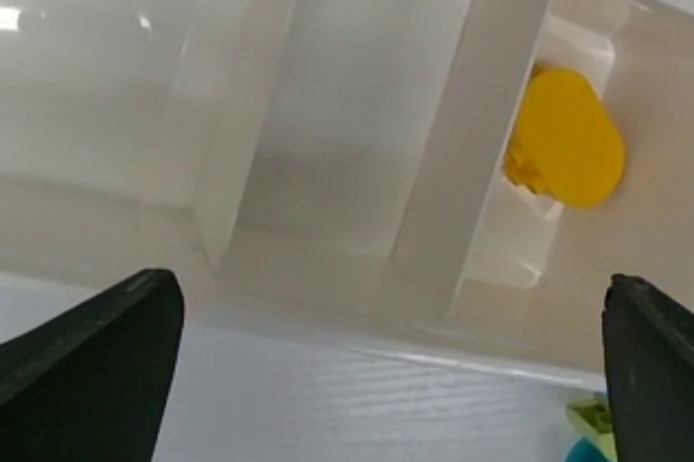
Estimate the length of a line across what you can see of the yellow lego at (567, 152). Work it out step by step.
Real span ≈ 4.8 cm
Opposite edges: (553, 197), (590, 85)
Span in pixels = √((590 − 553)² + (197 − 85)²) = 118 px
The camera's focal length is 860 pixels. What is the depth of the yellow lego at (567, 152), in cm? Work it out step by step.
Depth = focal length × real span / span in pixels = 860 × 4.8 / 118 = 35.0 cm
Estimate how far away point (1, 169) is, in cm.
30.7
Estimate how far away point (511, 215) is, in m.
0.391
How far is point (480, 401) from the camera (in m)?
0.410
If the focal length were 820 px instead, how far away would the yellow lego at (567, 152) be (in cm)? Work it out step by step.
Depth = focal length × real span / span in pixels = 820 × 4.8 / 118 = 33.4 cm
